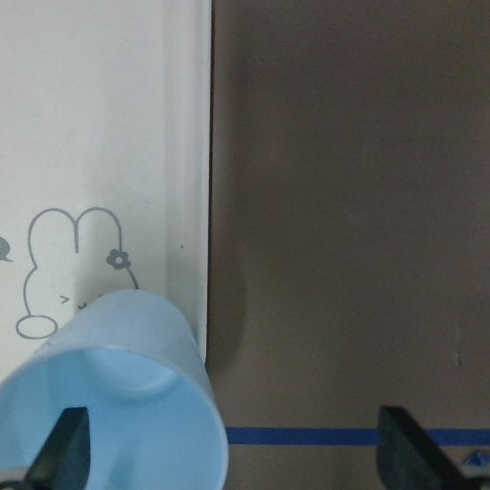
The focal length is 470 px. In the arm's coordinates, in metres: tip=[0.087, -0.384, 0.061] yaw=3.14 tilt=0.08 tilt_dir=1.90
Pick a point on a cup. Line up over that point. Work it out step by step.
Cup: at (125, 361)
Spot straight below the gripper: (224, 338)
Error right in the picture ~ -0.048 m
Error up in the picture ~ -0.011 m
Picture right, in the arm's axes = (cos(yaw), sin(yaw)) = (cos(3.14), sin(3.14)) = (-1.000, 0.002)
Picture up, in the arm's axes = (-sin(yaw), cos(yaw)) = (-0.002, -1.000)
Move = error right * picture right + error up * picture up = -0.048 * (-1.000, 0.002) + (-0.011) * (-0.002, -1.000) = (0.048, 0.011) m
Goal = tip + move = (0.087, -0.384) + (0.048, 0.011) = (0.135, -0.373) m
Length of the move = sqrt(0.048**2 + 0.011**2) = 0.049 m
Already lined up (within 0.02 m)? 0.049 >= 0.02, so no
